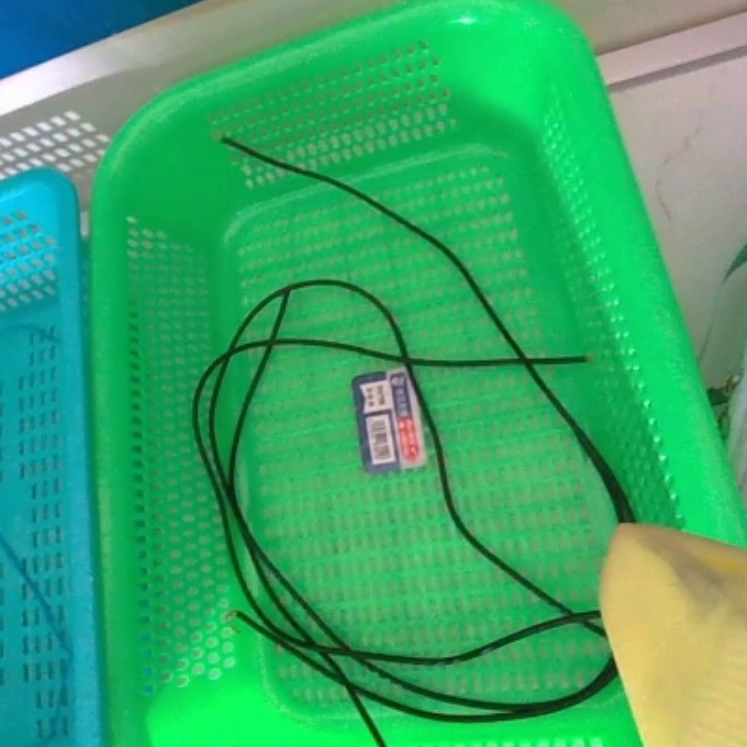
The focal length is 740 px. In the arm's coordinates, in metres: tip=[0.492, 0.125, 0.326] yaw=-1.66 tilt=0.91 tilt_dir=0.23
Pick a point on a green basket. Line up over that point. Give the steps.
Green basket: at (620, 281)
Spot straight below the gripper: (503, 583)
Gap right in the image ≈ 0.066 m
Gap up in the image ≈ 0.113 m
Image right, in the arm's axes = (cos(yaw), sin(yaw)) = (cos(-1.66), sin(-1.66)) = (-0.089, -0.996)
Image up, in the arm's axes = (-sin(yaw), cos(yaw)) = (0.996, -0.089)
Move = gap right × image right + gap up × image up = 0.066 × (-0.089, -0.996) + 0.113 × (0.996, -0.089) = (0.107, -0.076) m
New position = tip + move = (0.492, 0.125) + (0.107, -0.076) = (0.599, 0.049) m
Length of the move = √(0.107² + (-0.076)²) = 0.131 m
Lined up before moving (within 0.02 m)? 0.131 ≥ 0.02, so no
